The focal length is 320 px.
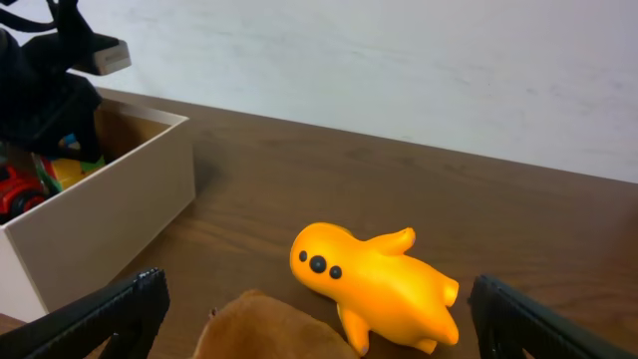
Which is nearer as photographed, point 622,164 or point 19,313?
point 19,313

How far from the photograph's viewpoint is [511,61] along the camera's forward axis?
51.7 cm

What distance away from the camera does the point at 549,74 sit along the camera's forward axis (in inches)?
20.43

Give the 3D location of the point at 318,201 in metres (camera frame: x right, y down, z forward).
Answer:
(0.003, 0.031, 0.418)

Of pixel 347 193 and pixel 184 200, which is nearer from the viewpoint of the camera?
pixel 184 200

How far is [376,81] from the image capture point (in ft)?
1.848

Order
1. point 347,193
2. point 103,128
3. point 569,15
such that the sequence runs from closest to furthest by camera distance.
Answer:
point 103,128 → point 347,193 → point 569,15

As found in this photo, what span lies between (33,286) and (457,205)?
1.482 ft

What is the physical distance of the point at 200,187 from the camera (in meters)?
0.411

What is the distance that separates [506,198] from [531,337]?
18.89 inches

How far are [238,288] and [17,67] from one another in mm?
244

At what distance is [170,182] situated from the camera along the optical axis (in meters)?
0.329

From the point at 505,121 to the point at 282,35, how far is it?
0.417m

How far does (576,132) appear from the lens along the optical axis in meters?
0.560

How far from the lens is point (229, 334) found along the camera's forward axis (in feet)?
0.640

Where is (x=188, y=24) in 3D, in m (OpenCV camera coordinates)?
(-0.220, -0.266, 0.555)

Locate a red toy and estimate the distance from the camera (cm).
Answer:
(15, 189), 29.9 cm

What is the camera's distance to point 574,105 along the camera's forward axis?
21.19 inches
